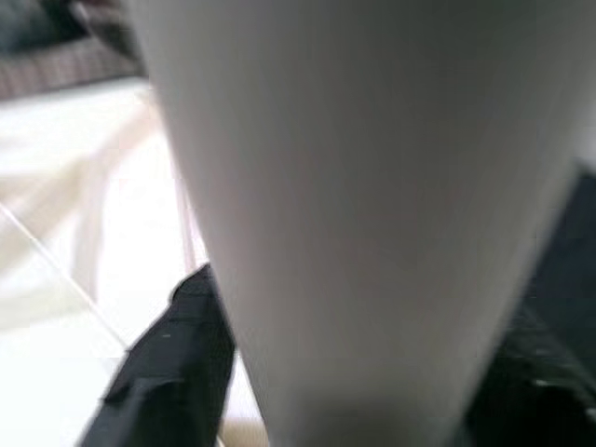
please estimate depth for the surface at column 223, row 30
(in inches) Leave out the unit. 1.6
Which is the far one, the surface at column 318, row 407 or the surface at column 89, row 249? surface at column 89, row 249
Estimate the distance between the camera and the surface at column 51, row 54. (in inches) Leave out the unit. 32.3
Which sits in front relative to the camera, the surface at column 230, row 80 or the surface at column 29, row 265? surface at column 230, row 80
Checking: how far is the surface at column 110, row 292 from my camera right now (inches)? Leave out the unit. 9.4
Distance of the surface at column 89, row 249 relative to the surface at column 29, row 265 (inches)? Leave out the unit. 1.6
What's the 3D distance the surface at column 230, row 80 to the surface at column 110, row 292 (inches)? Leave out the unit. 9.2
